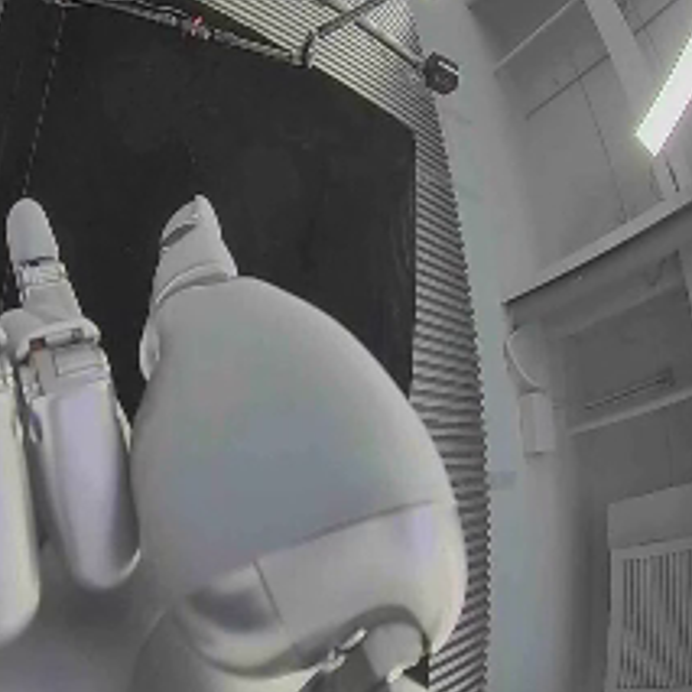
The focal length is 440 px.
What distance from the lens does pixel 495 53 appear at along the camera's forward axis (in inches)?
102.52

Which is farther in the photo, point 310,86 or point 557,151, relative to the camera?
point 557,151

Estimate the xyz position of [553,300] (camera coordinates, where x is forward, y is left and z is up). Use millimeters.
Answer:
(1796, -866, 119)

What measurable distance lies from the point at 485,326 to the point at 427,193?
1.634 ft

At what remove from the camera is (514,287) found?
75.88 inches

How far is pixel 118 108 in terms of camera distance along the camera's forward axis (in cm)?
78.5

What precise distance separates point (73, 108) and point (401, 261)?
951 millimetres

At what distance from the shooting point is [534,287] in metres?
1.82

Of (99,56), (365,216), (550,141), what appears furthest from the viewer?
(550,141)

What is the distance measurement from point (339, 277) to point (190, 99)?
518mm

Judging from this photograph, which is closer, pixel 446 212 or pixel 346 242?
pixel 346 242

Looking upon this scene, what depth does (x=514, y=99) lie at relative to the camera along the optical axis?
2.56m

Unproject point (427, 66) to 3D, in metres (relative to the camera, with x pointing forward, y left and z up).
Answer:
(1.108, -0.252, 0.575)

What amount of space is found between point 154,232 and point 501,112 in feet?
7.41

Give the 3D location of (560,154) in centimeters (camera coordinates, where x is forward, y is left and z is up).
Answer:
(232.0, -124.3, 76.9)

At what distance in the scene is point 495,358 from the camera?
1.79 metres

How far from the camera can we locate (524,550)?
5.722 feet

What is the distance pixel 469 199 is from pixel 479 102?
0.65 meters

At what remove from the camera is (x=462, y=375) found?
1.57m

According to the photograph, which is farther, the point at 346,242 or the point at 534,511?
the point at 534,511

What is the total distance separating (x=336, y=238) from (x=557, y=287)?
1103 millimetres

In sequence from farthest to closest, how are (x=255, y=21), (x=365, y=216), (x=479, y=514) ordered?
1. (x=479, y=514)
2. (x=365, y=216)
3. (x=255, y=21)

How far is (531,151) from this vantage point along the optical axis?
2443 millimetres
